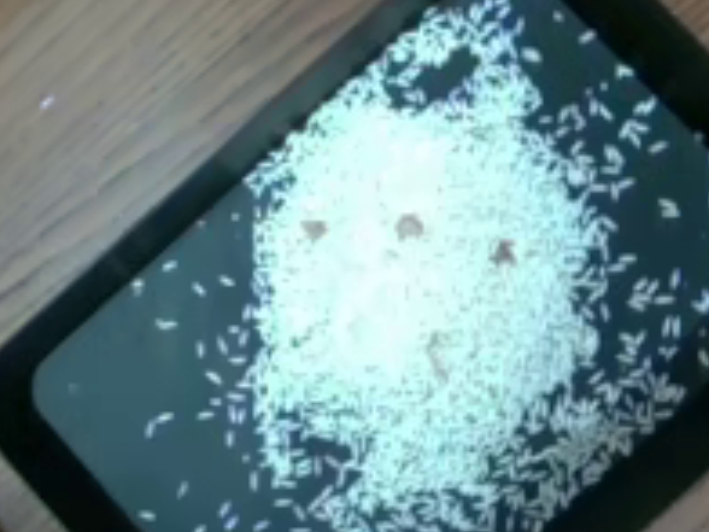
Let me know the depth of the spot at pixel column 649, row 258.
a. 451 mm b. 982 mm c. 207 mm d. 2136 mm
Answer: a.
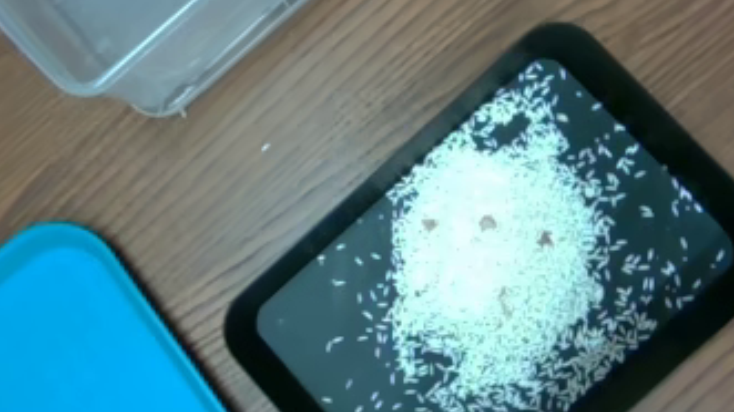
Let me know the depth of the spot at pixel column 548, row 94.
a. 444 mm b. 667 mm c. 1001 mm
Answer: a.
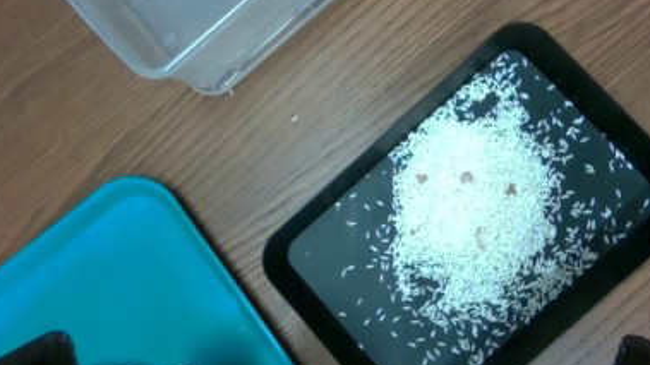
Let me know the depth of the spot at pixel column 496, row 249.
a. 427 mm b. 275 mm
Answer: a.
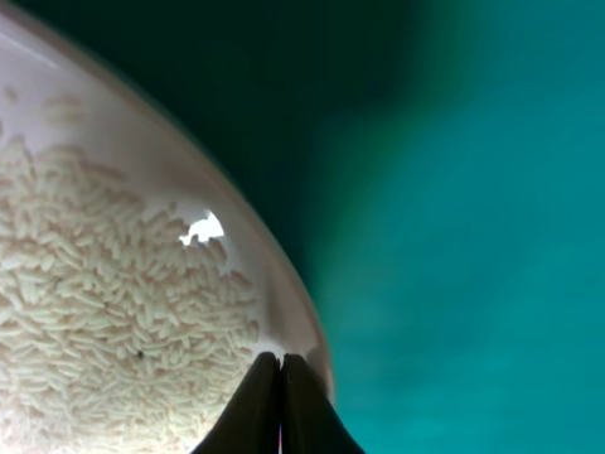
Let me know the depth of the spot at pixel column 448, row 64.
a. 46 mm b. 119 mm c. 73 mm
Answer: c.
